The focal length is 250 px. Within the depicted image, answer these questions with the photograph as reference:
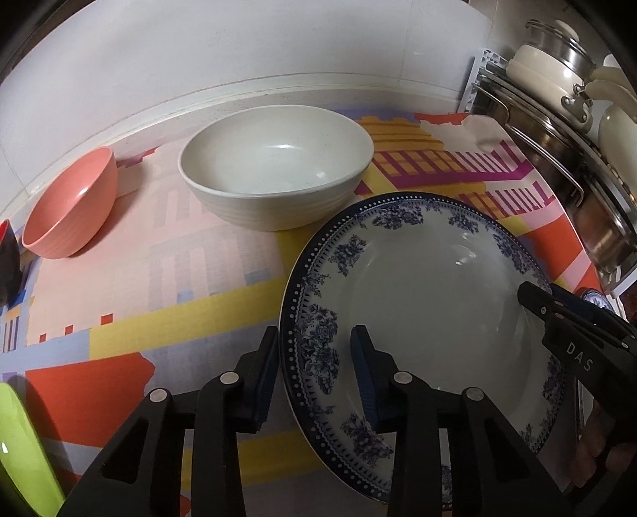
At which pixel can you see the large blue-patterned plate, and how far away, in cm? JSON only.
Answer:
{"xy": [434, 302], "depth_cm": 13.5}

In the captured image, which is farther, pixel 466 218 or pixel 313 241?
pixel 466 218

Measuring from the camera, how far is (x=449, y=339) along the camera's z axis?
0.123 meters

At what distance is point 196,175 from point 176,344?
0.107 meters

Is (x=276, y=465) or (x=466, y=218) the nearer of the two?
(x=276, y=465)

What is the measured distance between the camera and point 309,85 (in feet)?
0.751

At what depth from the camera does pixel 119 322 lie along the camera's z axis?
4.68 inches

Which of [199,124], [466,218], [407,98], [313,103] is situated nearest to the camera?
[466,218]

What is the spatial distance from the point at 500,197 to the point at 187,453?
0.344 metres

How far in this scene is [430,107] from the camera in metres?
0.284

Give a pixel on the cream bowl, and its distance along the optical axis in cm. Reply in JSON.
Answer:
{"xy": [279, 167], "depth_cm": 18.0}

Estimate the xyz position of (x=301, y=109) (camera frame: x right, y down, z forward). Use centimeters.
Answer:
(-1.1, -12.9, 16.5)

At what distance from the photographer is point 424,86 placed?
10.39 inches

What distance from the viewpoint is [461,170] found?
224 millimetres

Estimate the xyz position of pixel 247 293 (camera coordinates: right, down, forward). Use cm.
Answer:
(-3.9, 1.3, 13.6)

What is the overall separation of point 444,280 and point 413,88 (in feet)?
1.000

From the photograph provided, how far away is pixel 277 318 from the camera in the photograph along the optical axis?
129mm

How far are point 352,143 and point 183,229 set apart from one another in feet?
0.443

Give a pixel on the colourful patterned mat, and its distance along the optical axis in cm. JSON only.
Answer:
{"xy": [159, 286], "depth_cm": 13.4}

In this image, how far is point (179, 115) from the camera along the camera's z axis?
19.7 cm
